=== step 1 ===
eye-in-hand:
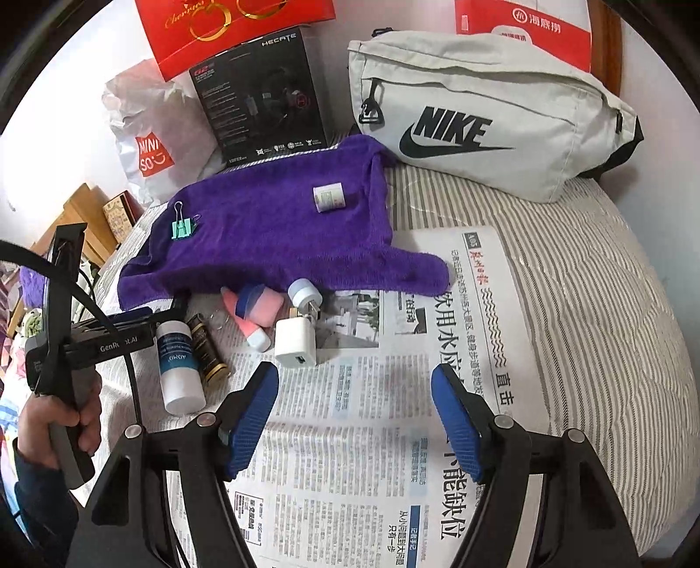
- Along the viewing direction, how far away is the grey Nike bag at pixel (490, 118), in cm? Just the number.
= 22.0
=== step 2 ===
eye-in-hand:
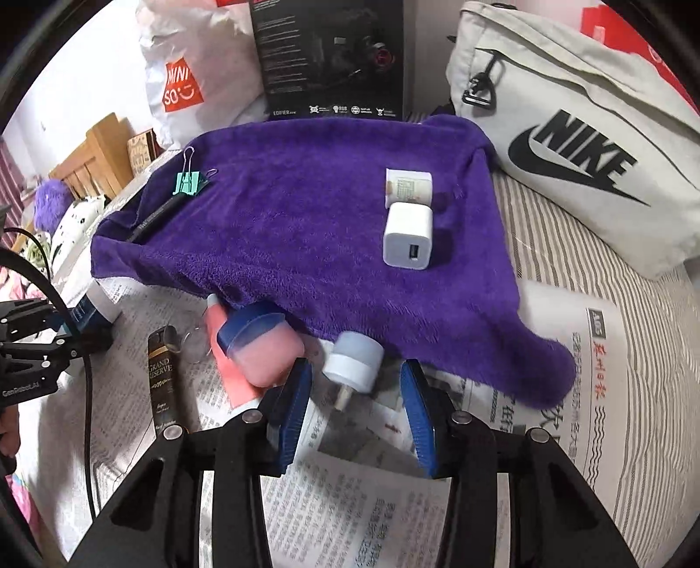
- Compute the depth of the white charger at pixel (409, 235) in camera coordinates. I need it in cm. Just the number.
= 13.7
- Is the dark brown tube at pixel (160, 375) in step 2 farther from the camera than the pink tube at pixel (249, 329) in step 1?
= no
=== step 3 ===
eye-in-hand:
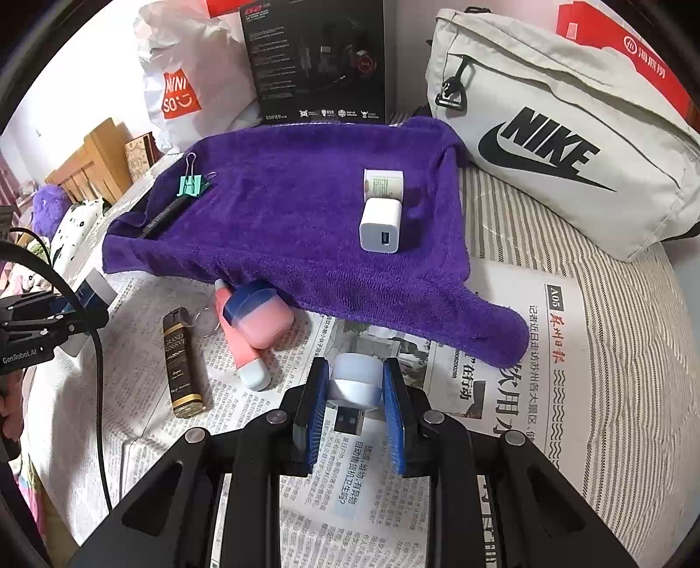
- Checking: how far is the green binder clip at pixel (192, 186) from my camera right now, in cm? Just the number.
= 25.1
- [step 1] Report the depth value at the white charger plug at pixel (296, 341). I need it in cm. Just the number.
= 18.0
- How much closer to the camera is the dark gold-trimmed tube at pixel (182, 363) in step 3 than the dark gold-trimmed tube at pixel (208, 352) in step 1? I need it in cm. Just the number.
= 6.0
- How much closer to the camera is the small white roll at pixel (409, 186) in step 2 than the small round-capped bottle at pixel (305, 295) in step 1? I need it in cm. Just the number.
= 4.2
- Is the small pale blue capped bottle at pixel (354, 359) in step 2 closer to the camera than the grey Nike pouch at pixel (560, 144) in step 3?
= yes
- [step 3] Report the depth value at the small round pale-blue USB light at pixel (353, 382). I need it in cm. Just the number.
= 10.3
